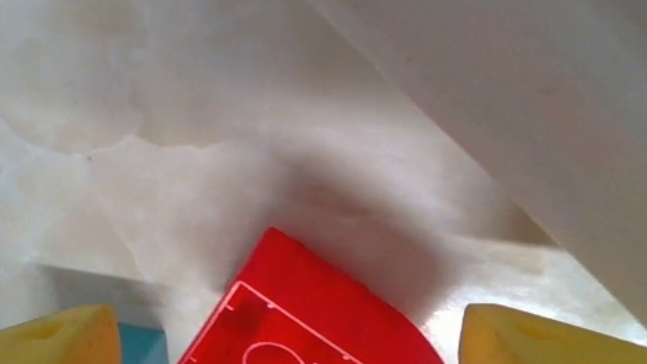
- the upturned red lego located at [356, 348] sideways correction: right: 0.5 inches
